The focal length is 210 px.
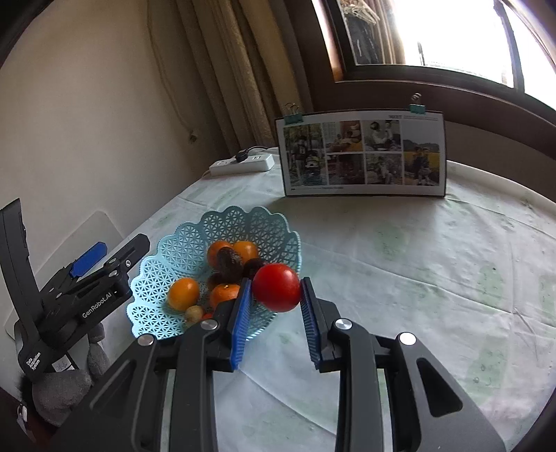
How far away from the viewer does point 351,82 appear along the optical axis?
1.875ft

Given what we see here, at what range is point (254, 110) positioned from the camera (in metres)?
0.689

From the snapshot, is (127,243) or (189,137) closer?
(127,243)

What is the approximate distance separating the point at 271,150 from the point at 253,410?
0.584 meters

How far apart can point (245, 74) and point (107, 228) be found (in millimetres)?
744

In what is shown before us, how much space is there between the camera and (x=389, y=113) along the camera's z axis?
264 mm

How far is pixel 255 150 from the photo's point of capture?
1.869 ft

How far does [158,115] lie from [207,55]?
318 millimetres

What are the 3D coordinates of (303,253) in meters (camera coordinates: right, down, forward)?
(0.035, 0.031, 0.271)

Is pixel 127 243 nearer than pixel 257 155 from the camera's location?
Yes

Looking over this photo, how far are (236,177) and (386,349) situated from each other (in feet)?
1.676

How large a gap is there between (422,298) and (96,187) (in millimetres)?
904

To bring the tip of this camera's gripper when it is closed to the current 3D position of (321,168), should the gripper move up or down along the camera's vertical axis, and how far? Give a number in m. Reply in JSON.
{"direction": "up", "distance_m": 0.139}

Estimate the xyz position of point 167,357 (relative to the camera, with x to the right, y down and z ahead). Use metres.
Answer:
(-0.040, 0.048, 0.061)

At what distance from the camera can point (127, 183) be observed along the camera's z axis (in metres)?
0.644

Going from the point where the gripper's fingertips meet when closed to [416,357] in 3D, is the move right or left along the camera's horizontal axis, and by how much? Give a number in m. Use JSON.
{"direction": "right", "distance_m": 0.047}

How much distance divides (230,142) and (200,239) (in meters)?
0.685

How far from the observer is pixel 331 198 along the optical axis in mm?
351

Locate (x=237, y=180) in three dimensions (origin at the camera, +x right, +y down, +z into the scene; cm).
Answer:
(-9.4, -11.6, 50.0)

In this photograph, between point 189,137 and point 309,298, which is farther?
point 189,137

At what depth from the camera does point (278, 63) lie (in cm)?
57.9

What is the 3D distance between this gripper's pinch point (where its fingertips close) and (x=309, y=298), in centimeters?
3.2

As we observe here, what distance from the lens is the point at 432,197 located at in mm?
284

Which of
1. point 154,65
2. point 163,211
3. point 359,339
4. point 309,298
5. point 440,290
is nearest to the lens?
point 359,339

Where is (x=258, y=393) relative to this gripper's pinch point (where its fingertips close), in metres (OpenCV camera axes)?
(-0.017, 0.112, 0.022)

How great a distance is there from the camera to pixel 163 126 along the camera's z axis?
68.6 centimetres

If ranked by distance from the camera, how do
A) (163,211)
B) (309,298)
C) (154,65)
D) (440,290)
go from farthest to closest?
1. (154,65)
2. (163,211)
3. (440,290)
4. (309,298)
